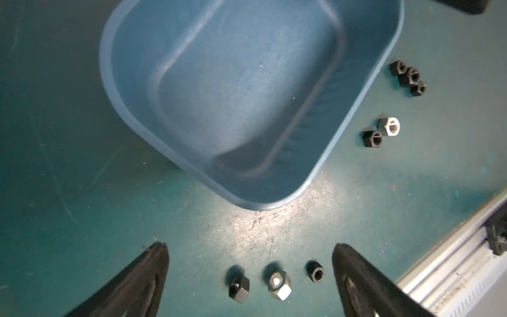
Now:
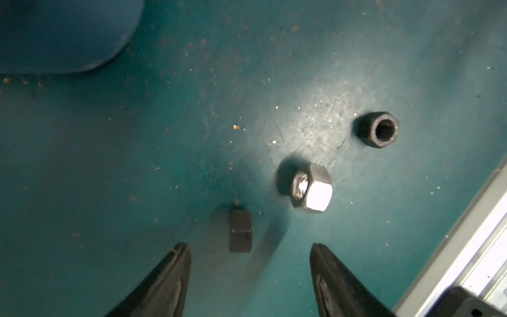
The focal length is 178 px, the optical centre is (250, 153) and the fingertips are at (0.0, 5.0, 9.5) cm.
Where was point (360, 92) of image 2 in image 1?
[320, 242]
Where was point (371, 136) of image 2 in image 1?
[312, 274]
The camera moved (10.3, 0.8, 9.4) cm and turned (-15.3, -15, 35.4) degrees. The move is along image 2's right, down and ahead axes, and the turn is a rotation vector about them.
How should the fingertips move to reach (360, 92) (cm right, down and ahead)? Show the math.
Match in image 1: (320, 242)
Lens distortion: small, but non-square pixels can throw off triangulation
Depth by eye: about 10.5 cm
Right of the camera: about 6.5 cm
Down from the camera: about -3.4 cm
Offset = (right, down, depth) - fingertips = (6.5, -3.4, 10.5) - (0.0, 5.0, 9.5) = (6.5, -8.4, 1.0) cm
If I closed now, would that point be between the fingertips? no
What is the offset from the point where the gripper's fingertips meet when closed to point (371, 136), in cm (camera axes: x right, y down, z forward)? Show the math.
Match in image 1: (312, 274)
Lens distortion: small, but non-square pixels can throw off triangulation
Depth by eye: about 10.1 cm
Right of the camera = (x - centre x) * depth / focal length = (371 - 250) * 10.1 / 178 = 6.9 cm
Down from the camera = (y - centre y) * depth / focal length = (136 - 153) * 10.1 / 178 = -1.0 cm
Offset = (right, down, depth) - fingertips = (6.9, -1.0, 10.1) - (0.0, 5.0, 9.5) = (6.9, -6.0, 0.6) cm
If I closed now, would that point be between the fingertips? no
